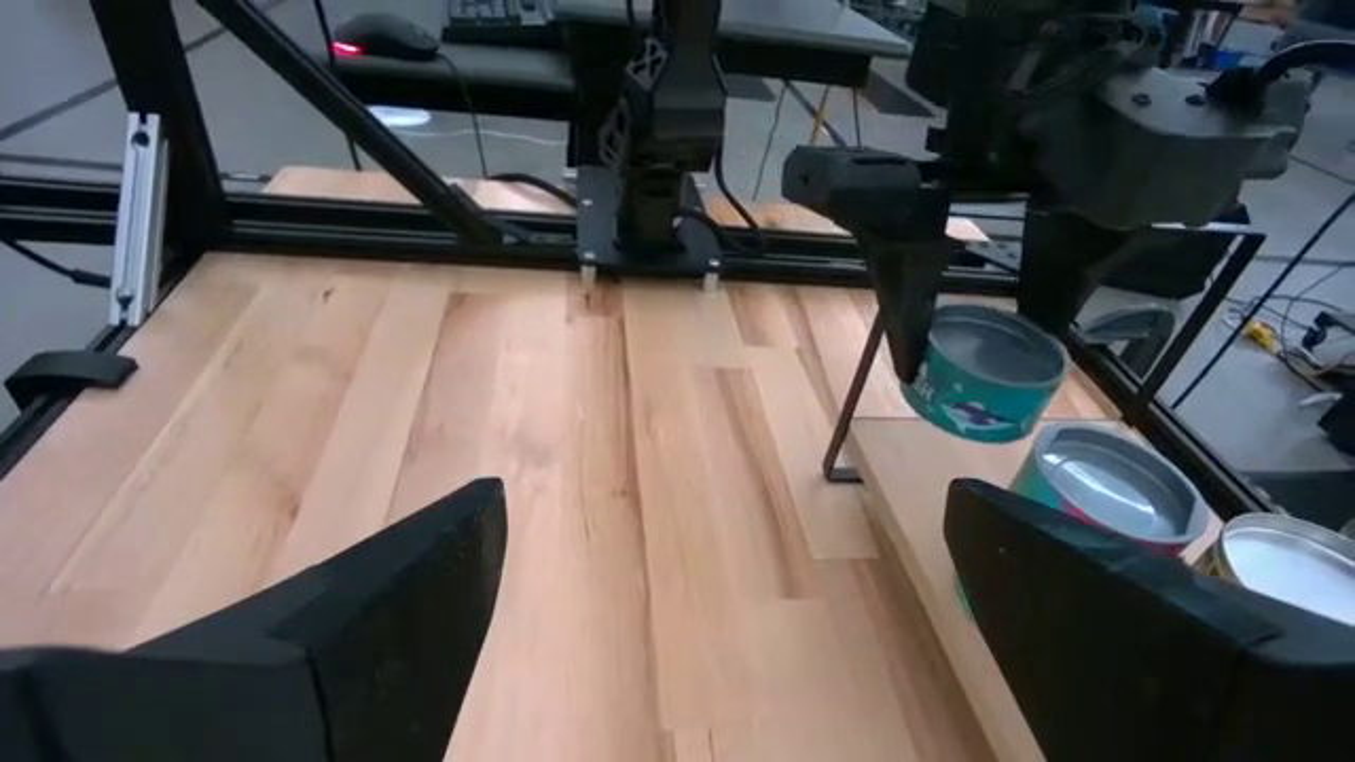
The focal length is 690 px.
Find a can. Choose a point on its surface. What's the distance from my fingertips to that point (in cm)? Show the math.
Where the fingertips would meet: pixel (741, 501), depth ≈ 10.9 cm
Can: pixel (985, 384), depth ≈ 28.7 cm
Forward = object depth - fingertip depth = 28.7 - 10.9 = 17.8 cm
Right of the fingertips ≈ 12.0 cm
Down from the fingertips ≈ -1.9 cm
Total distance = √(forward² + right² + down²) = √(17.8² + 12.0² + (-1.9)²) = 21.6 cm
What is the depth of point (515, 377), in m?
0.473
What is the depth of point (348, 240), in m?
0.563
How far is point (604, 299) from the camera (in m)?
0.568
